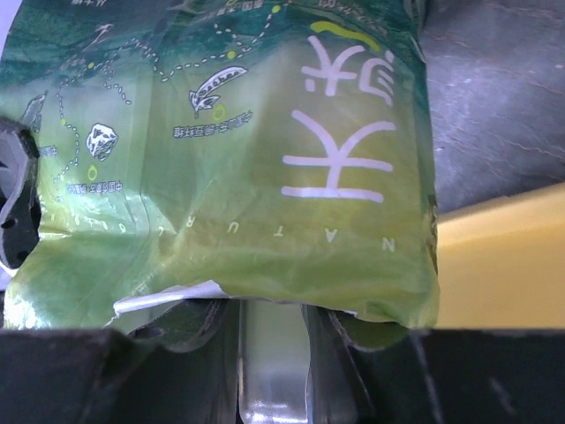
The camera's distance to the spot at <525, 223> is greater than its distance to the spot at <313, 91> by 0.034 m.
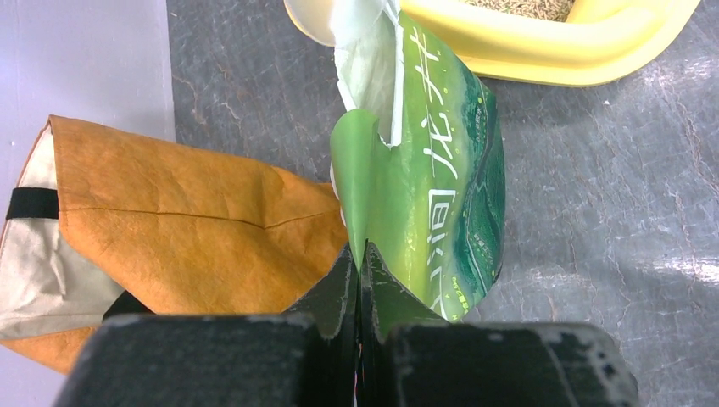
The camera's distance to the spot at <607, 272> is greater than its distance to the spot at <79, 225> by 0.100 m.
